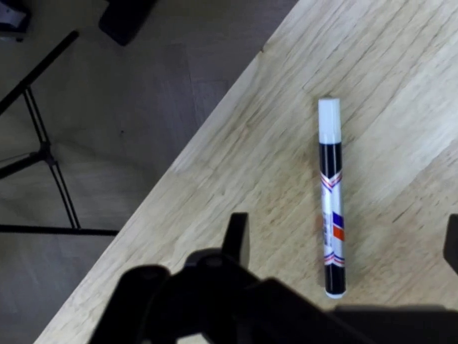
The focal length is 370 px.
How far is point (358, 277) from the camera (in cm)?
28.9
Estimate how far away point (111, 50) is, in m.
0.89
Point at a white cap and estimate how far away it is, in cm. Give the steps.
Location: (329, 103)
Endpoints: (328, 98), (330, 143)
Apparent span = √((330 − 328)² + (143 − 98)²) = 45 px
Physical span ≈ 2.9 cm
Distance from the camera = focal length × physical span / apparent span = 370 × 2.9 / 45 = 23.8 cm
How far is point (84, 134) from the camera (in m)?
0.95
